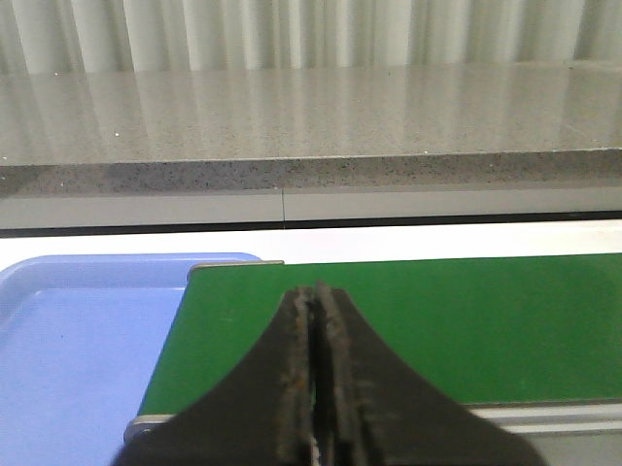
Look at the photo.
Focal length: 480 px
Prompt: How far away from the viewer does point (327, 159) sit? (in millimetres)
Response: about 542 mm

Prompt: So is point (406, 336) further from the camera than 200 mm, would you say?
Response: yep

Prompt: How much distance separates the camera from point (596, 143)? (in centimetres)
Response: about 55 cm

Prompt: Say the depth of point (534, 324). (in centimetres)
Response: about 32 cm

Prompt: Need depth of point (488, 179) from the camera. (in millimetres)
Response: about 556 mm

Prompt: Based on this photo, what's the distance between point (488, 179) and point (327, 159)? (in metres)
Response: about 0.19 m

